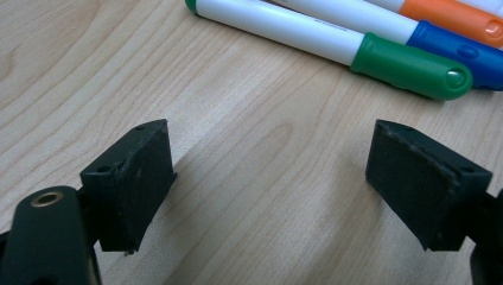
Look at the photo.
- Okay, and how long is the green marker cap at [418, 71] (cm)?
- It's 4.7 centimetres long.
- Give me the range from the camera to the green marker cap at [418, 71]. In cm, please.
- 10.7 centimetres, roughly.
